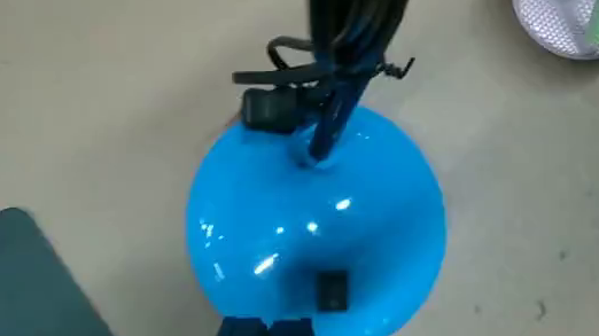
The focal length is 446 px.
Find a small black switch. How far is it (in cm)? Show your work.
Location: (334, 291)
Edge pixels: (333, 270), (333, 312)
Apparent size = 312 - 270 = 42 px
Real size ≈ 1.9 cm
Depth = focal length · real size / apparent size = 446 · 1.9 / 42 = 20.2 cm
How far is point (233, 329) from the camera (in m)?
0.13
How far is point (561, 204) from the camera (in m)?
0.26
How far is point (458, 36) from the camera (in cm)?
27.1
